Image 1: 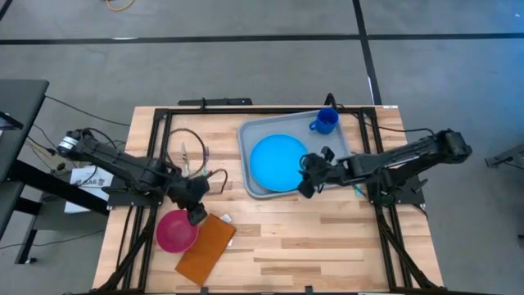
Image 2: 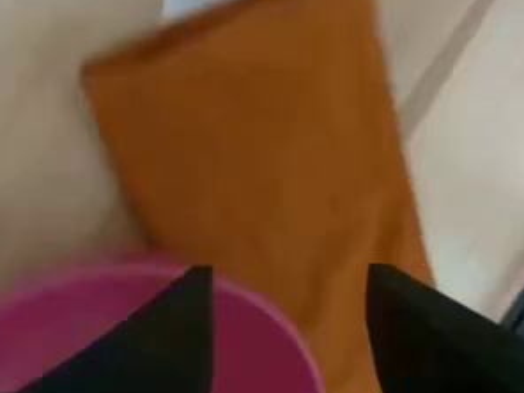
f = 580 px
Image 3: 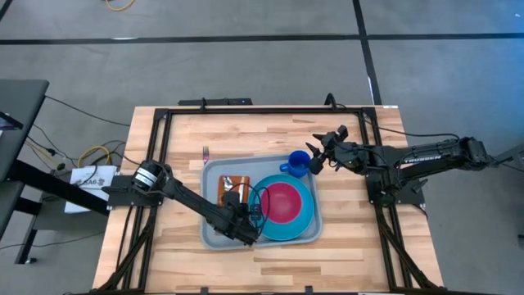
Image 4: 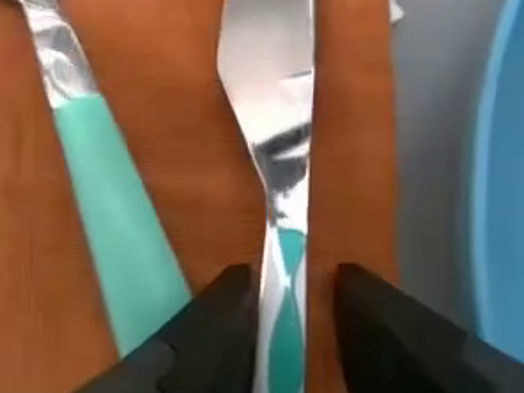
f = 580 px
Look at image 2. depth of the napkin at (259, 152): 23.5 centimeters
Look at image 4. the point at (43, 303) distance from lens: 11.4 centimeters
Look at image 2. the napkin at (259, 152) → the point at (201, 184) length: 2.7 centimeters
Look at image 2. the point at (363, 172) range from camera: 25.8 centimeters
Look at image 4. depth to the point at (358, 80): 12.0 centimeters
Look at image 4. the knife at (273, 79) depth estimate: 11.0 centimeters
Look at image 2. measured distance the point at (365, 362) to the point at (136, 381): 25.3 centimeters
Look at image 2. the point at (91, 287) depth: 17.9 centimeters
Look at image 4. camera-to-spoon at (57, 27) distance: 11.5 centimeters
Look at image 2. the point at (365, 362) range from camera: 29.8 centimeters
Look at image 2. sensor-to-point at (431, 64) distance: 27.2 centimeters
